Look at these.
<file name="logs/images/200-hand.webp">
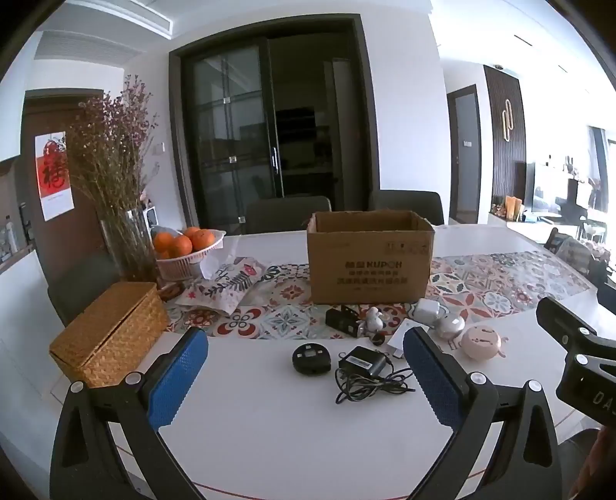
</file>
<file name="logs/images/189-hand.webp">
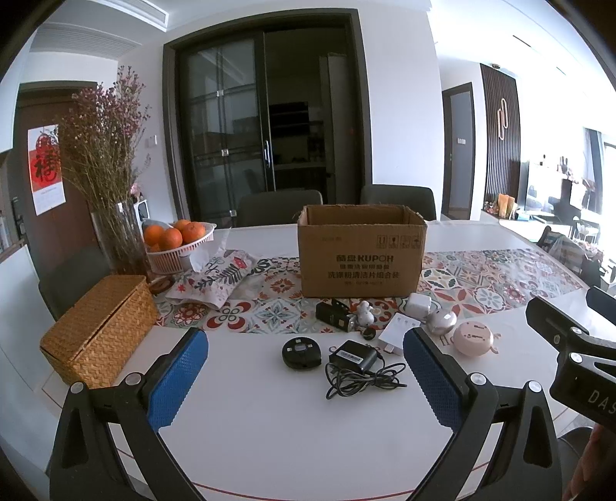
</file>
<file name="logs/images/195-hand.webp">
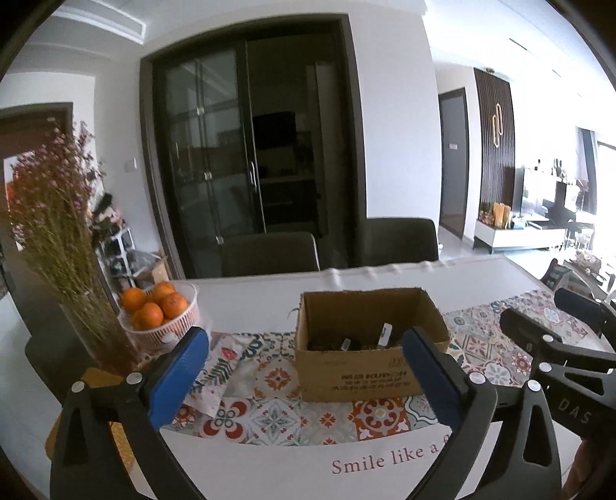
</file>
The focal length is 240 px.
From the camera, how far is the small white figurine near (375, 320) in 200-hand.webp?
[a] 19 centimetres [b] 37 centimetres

[b] 37 centimetres

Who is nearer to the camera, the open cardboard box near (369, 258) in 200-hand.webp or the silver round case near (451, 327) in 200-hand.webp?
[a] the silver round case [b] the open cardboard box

[a] the silver round case

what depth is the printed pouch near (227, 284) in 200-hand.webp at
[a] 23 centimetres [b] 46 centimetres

[b] 46 centimetres

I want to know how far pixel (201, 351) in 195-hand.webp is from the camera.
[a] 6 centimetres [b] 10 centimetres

[b] 10 centimetres

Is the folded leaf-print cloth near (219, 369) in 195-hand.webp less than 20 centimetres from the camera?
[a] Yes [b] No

[b] No

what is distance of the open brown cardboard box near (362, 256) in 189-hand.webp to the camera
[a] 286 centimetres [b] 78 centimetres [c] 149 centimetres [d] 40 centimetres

[d] 40 centimetres

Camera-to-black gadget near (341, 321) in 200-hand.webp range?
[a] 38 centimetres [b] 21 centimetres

[a] 38 centimetres

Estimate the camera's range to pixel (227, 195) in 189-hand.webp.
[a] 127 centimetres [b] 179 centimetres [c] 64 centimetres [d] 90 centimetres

[b] 179 centimetres

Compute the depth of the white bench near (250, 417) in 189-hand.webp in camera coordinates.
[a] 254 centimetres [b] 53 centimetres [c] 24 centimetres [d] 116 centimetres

[c] 24 centimetres

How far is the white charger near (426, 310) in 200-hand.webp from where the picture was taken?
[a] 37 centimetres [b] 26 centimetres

[a] 37 centimetres

